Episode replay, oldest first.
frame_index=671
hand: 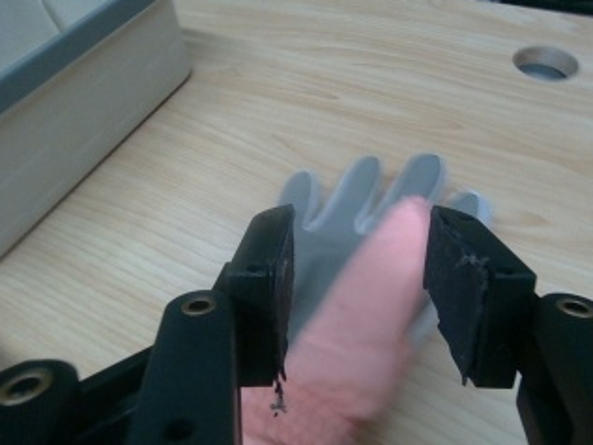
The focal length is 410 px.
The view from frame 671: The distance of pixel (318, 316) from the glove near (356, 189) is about 0.09 meters.
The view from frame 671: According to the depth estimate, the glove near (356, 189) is 0.23 meters from the camera.
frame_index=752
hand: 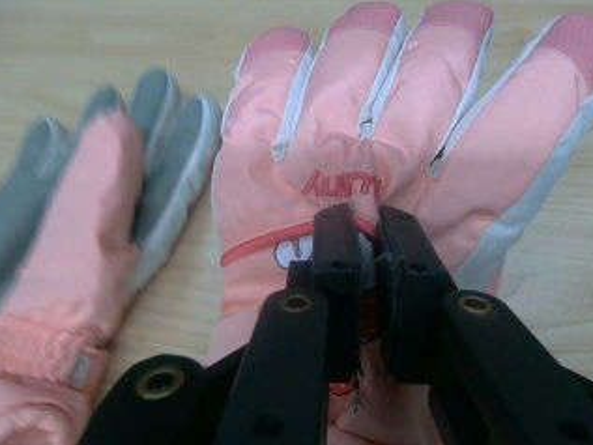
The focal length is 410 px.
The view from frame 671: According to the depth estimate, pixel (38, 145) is 0.25 meters from the camera.
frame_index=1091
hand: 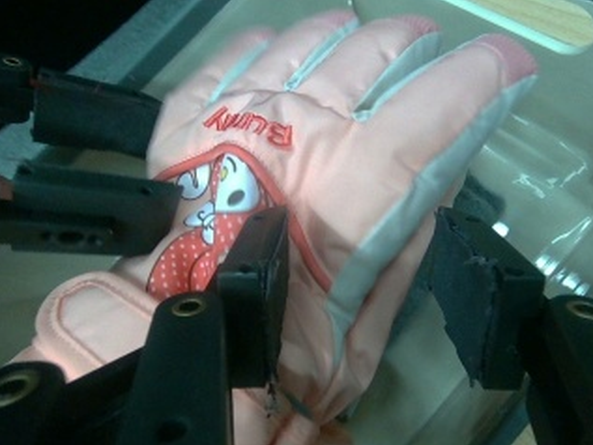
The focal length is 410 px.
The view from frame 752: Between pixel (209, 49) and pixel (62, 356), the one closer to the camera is pixel (62, 356).
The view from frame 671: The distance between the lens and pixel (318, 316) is 0.17 meters.
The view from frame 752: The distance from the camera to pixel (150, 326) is 0.20 meters.
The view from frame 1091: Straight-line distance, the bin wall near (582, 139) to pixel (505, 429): 0.16 meters.
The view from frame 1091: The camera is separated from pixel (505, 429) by 0.08 meters.
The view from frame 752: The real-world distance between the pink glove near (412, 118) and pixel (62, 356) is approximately 0.16 meters.
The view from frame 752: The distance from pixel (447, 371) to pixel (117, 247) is 0.15 meters.
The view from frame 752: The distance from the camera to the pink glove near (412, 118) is 0.12 meters.
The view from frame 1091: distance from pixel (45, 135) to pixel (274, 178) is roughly 0.09 meters
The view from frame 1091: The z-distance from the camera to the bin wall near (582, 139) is 0.18 meters.
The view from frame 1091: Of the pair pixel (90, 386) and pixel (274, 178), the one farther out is pixel (274, 178).
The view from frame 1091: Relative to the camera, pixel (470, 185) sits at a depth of 0.20 meters.
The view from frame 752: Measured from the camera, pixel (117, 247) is 0.18 meters away.
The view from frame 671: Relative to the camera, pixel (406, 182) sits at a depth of 0.22 meters.
